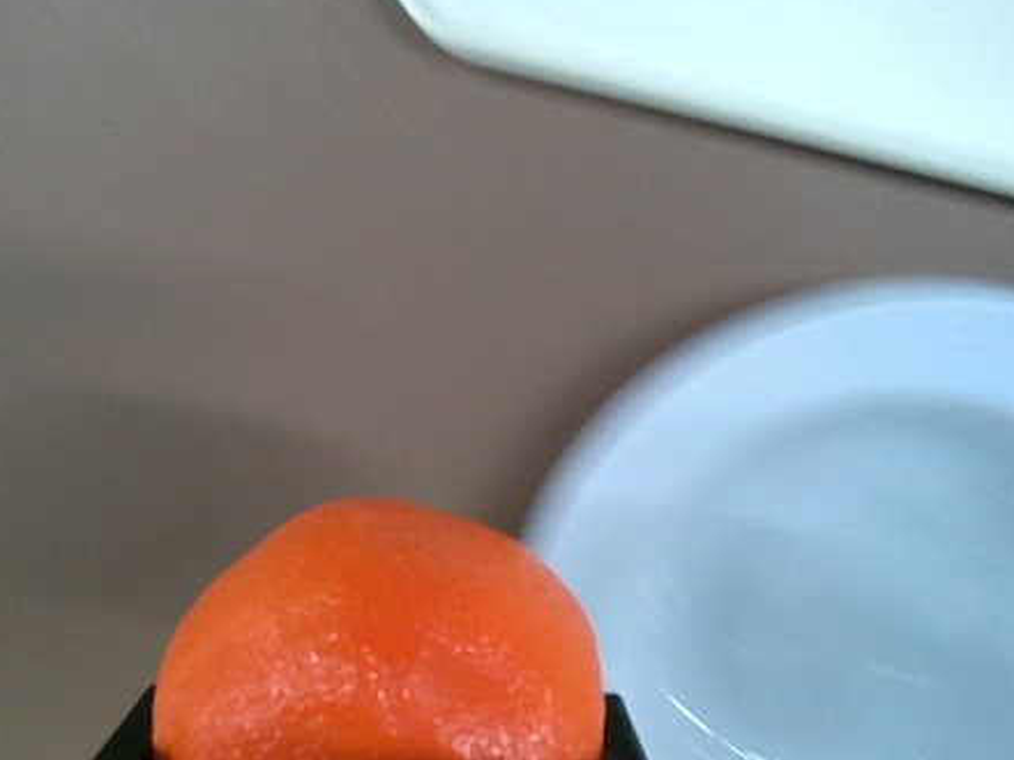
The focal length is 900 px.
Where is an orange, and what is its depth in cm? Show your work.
Position in the image: (379, 705)
Endpoints: (153, 732), (600, 732)
Size in pixels = 600 - 153 = 447 px
Actual size ≈ 6.8 cm
Distance = focal length · actual size / size in pixels = 900 · 6.8 / 447 = 13.7 cm
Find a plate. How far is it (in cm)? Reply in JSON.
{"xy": [860, 533], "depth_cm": 27.0}
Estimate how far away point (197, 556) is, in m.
0.299
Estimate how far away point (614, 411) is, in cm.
27.5
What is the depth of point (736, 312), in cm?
26.6
